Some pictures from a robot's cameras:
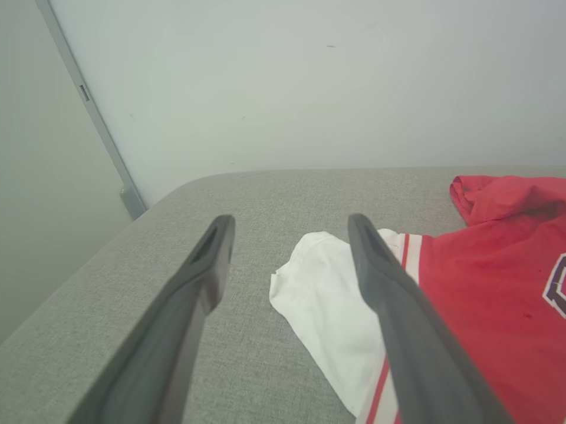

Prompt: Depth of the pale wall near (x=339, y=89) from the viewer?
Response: Approximately 555 millimeters

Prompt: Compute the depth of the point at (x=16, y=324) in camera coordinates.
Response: Approximately 598 millimeters

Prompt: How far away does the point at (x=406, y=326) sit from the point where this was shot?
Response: Approximately 63 millimeters

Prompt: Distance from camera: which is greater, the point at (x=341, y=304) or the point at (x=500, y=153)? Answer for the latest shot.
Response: The point at (x=500, y=153)

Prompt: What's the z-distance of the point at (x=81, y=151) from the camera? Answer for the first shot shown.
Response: Approximately 726 millimeters

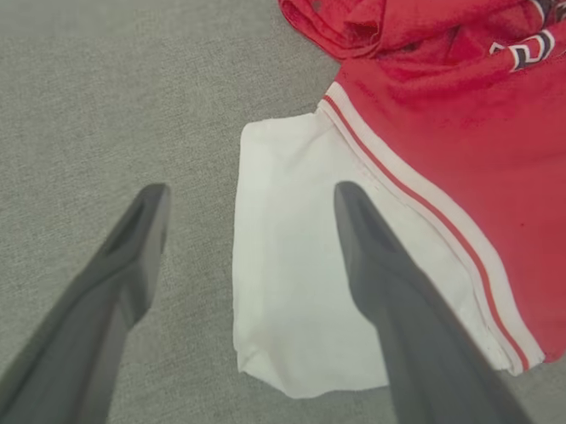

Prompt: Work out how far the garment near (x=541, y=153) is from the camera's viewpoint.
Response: Approximately 219 millimeters

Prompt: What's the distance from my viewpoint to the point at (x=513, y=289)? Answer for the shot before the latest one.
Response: Approximately 195 millimeters

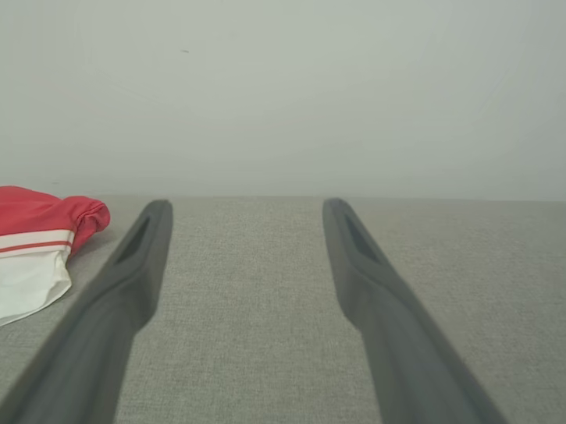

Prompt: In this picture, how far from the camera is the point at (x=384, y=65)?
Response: Approximately 587 millimeters

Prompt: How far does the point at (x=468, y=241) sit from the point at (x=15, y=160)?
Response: Approximately 737 millimeters

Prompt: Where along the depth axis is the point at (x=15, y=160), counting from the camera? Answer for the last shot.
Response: Approximately 663 millimeters

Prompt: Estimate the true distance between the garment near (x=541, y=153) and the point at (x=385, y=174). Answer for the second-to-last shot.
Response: Approximately 83 millimeters

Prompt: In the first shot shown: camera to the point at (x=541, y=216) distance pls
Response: Approximately 222 millimeters

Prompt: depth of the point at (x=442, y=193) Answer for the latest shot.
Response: Approximately 698 millimeters

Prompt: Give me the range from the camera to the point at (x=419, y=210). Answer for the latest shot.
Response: Approximately 455 millimeters

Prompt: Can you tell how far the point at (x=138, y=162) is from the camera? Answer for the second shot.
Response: Approximately 237 millimeters

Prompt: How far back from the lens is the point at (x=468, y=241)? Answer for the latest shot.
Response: Approximately 391 millimeters

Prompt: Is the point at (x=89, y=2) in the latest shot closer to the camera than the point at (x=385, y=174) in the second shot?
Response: No

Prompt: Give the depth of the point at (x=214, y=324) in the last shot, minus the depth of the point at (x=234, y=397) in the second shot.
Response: 83 millimeters

